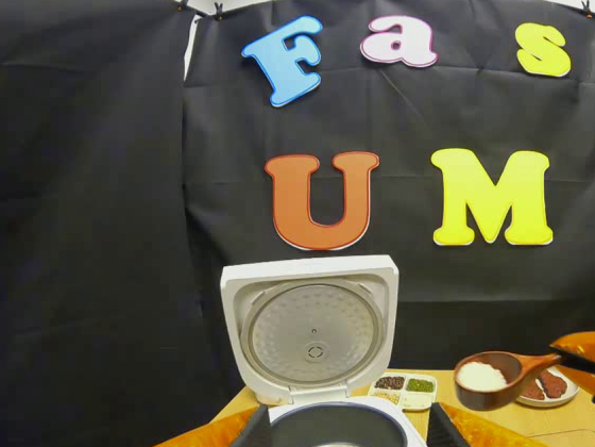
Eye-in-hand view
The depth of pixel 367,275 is 39.8 cm.
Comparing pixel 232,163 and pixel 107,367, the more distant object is pixel 232,163.
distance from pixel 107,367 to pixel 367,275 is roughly 66.8 cm
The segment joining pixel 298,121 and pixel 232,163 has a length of 22.2 cm.
